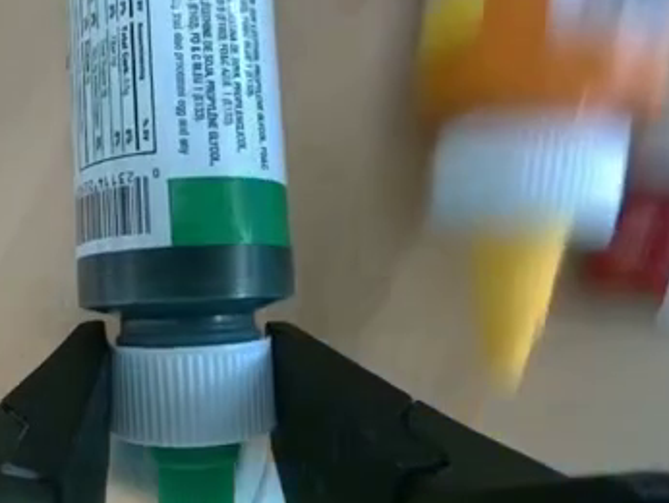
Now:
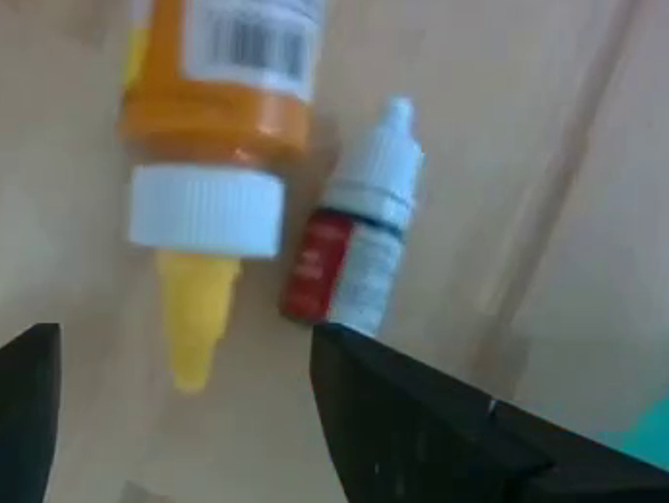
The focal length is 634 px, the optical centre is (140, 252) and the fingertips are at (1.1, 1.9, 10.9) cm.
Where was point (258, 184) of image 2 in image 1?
[598, 146]
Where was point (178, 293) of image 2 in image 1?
[497, 267]
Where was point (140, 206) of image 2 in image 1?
[453, 173]
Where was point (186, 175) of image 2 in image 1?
[521, 140]
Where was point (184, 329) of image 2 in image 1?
[503, 307]
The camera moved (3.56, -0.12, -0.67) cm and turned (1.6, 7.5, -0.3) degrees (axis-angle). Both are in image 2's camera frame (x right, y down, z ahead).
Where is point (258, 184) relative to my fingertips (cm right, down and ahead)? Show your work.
Same point in image 1: (598, 146)
Lens distortion: small
Corrected for the turn = (598, 146) rotated by (-1.6, -7.5, 0.3) degrees = (481, 174)
Shift in x = 481 - 258 = 223 px
Pixels from centre = 481 - 140 = 341 px
Depth = (focal length * move right - pixels from centre * move ahead) / shift = (634 * 3.56 - 341 * (-0.67)) / 223 = (2257.04 - (-228.47)) / 223 = 2485.51 / 223 = 11.1 cm
Right of the camera = (x - centre x) * depth / focal length = (258 - 140) * 11.1 / 634 = 2.1 cm
Down from the camera = (y - centre y) * depth / focal length = (184 - 252) * 11.1 / 634 = -1.2 cm
From the fingertips = (right, down, depth) - fingertips = (2.1, -1.2, 11.1) - (1.1, 1.9, 10.9) = (1.0, -3.1, 0.2) cm
Would the fingertips close on that exact spot? no
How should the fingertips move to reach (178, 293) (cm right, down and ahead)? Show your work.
Same point in image 1: (497, 267)
Lens distortion: small
Corrected for the turn = (497, 267) rotated by (-1.6, -7.5, 0.3) degrees = (395, 285)
Shift in x = 395 - 178 = 217 px
Pixels from centre = 395 - 140 = 255 px
Depth = (focal length * move right - pixels from centre * move ahead) / shift = (634 * 3.56 - 255 * (-0.67)) / 217 = (2257.04 - (-170.85)) / 217 = 2427.89 / 217 = 11.2 cm
Right of the camera = (x - centre x) * depth / focal length = (178 - 140) * 11.2 / 634 = 0.7 cm
Down from the camera = (y - centre y) * depth / focal length = (293 - 252) * 11.2 / 634 = 0.7 cm
From the fingertips = (right, down, depth) - fingertips = (0.7, 0.7, 11.2) - (1.1, 1.9, 10.9) = (-0.4, -1.2, 0.3) cm
Would the fingertips close on that exact spot? maybe
